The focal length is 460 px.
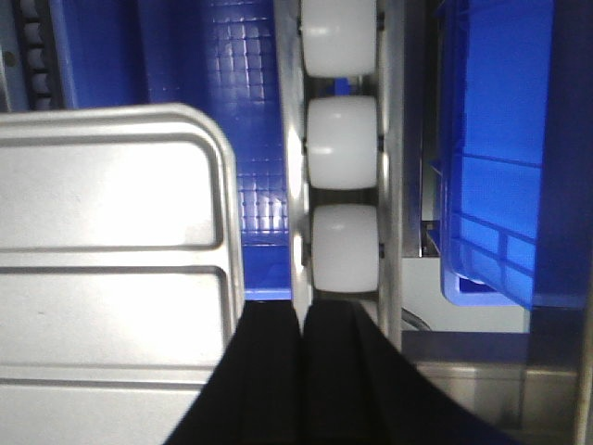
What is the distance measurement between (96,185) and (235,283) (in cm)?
5.9

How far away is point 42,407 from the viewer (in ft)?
0.608

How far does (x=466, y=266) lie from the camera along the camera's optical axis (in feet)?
1.609

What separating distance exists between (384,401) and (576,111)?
0.469 ft

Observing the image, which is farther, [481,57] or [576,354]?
[481,57]

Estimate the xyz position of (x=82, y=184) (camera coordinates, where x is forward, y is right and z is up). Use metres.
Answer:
(0.160, -0.074, 0.008)

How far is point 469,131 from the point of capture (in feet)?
1.523

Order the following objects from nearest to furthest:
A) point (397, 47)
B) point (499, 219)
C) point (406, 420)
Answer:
point (406, 420) < point (397, 47) < point (499, 219)

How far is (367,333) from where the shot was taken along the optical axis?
0.091 metres

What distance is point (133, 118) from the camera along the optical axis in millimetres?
153

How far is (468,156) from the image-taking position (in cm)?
46.7

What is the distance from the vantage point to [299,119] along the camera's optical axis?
0.158 metres

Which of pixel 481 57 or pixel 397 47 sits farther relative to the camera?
pixel 481 57

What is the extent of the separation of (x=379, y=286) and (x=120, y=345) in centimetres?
10.0

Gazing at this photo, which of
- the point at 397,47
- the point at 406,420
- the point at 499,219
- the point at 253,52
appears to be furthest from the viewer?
the point at 253,52

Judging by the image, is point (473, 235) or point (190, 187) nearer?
point (190, 187)

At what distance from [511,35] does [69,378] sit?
406 mm

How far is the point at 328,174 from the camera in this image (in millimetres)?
152

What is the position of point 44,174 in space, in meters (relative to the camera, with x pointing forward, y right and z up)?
(0.161, -0.088, 0.012)

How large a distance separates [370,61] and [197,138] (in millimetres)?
65

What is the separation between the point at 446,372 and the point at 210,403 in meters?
0.167

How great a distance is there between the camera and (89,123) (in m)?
0.156

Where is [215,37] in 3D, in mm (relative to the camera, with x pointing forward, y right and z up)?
(669, -117, 248)
